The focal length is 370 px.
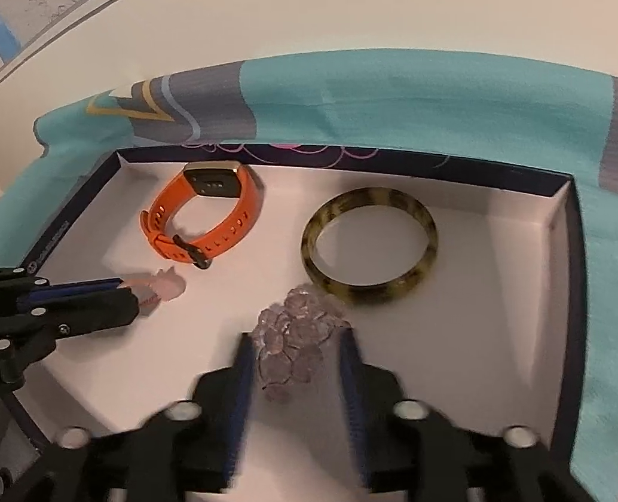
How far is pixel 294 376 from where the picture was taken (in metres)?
0.133

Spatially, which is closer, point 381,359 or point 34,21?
point 381,359

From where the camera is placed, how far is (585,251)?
102 millimetres

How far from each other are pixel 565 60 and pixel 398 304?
178mm

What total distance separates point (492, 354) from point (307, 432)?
0.244ft

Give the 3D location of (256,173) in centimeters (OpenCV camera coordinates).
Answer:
(-3.0, -4.4, 20.6)

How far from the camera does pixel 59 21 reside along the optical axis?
27.9 centimetres

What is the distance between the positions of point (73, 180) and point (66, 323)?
270mm

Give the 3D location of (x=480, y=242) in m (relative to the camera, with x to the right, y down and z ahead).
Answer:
(0.076, -0.004, 0.150)

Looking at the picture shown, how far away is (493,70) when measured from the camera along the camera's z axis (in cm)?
17.6

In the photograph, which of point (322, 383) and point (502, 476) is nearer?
point (502, 476)

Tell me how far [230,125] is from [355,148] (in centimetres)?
15.7

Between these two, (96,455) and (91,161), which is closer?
(96,455)

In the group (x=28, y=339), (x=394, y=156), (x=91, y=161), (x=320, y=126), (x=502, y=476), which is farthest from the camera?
(x=91, y=161)

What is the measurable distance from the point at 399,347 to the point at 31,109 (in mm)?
646

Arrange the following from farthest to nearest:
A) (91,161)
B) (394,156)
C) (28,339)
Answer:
(91,161)
(394,156)
(28,339)

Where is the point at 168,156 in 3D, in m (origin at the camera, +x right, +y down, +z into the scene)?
(-0.096, -0.065, 0.233)

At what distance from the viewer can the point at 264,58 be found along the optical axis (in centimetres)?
24.7

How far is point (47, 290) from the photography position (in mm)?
125

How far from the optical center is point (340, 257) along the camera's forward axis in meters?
0.167

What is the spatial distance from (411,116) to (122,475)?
22.7 centimetres

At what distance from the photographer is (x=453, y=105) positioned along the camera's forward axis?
196mm

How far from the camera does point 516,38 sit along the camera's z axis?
16.4 centimetres
